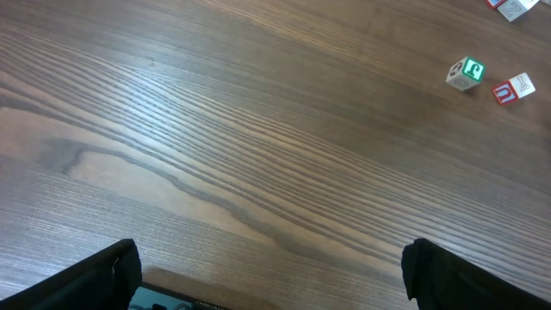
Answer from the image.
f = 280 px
Along the line the hand is pointing, how far ahead of the fingertips does the green-faced cube @ (x=466, y=74) lie? [cm] Tell me briefly. Answer: 31.4cm from the fingertips.
distance left right from fingers to the green-faced cube @ (x=466, y=74)? [cm] Tell me briefly. Answer: Something like 25.5cm to the right.
How much up or down, in tool terms, separates the jaws' aim from the green-faced cube @ (x=466, y=74)? [cm] Tell me briefly. Answer: The green-faced cube @ (x=466, y=74) is 0.6cm up.
